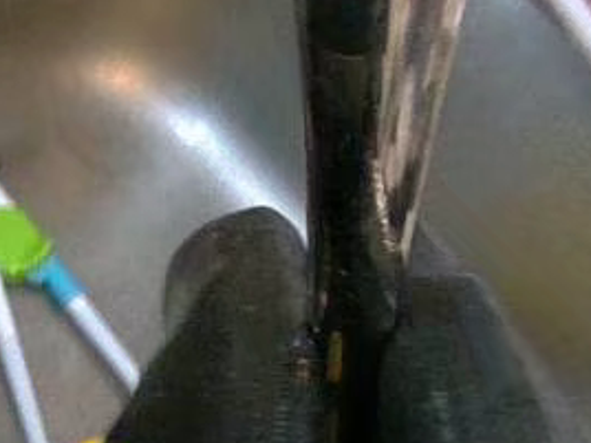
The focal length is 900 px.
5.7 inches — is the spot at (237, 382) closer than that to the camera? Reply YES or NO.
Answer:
YES
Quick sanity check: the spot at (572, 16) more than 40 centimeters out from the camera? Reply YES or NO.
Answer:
NO
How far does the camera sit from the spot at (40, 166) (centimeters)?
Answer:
The camera is 32.1 centimeters from the spot at (40, 166).
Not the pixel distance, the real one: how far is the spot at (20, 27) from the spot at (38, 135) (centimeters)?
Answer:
~4.0 centimeters
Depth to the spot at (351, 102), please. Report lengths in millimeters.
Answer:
Around 65 millimeters.
